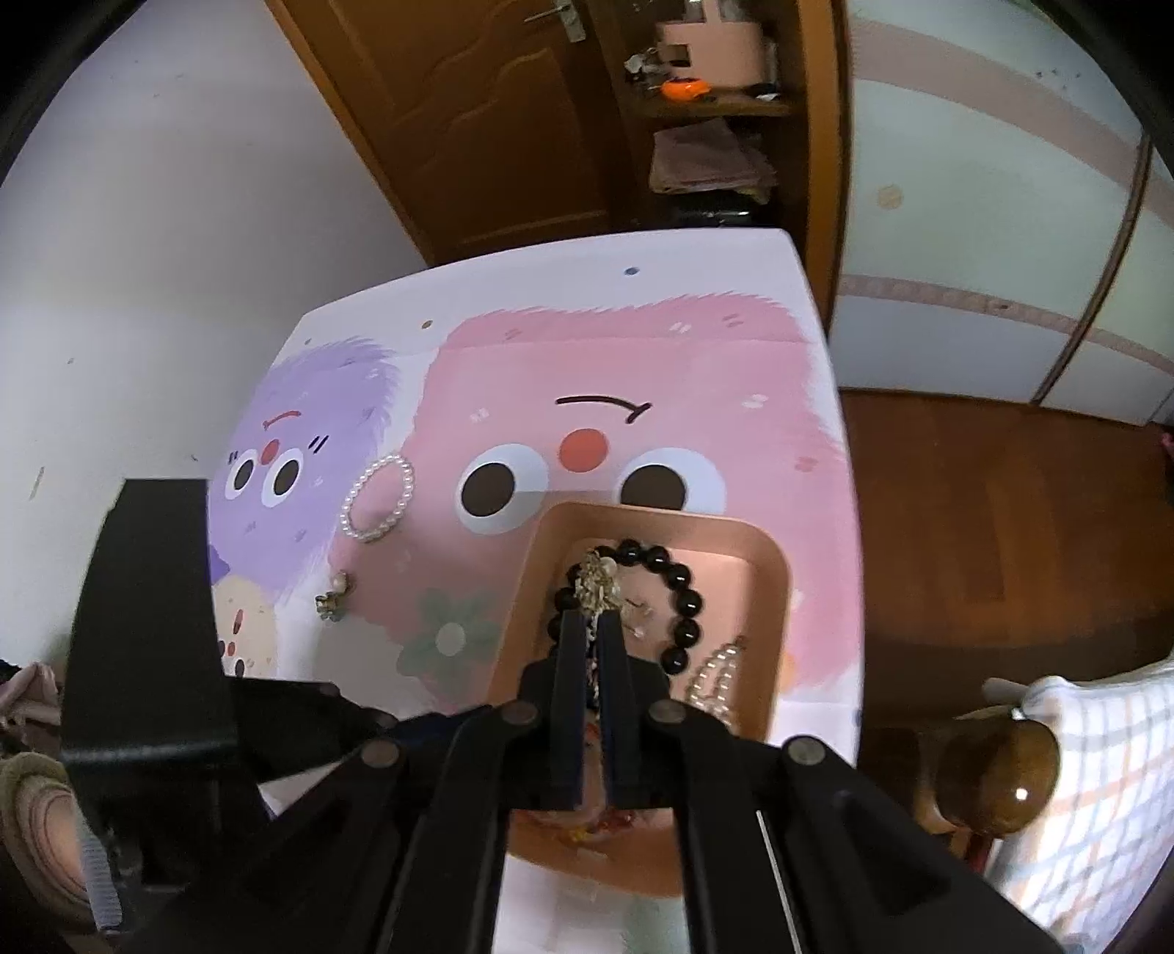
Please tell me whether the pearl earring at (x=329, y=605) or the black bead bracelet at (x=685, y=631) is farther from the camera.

The pearl earring.

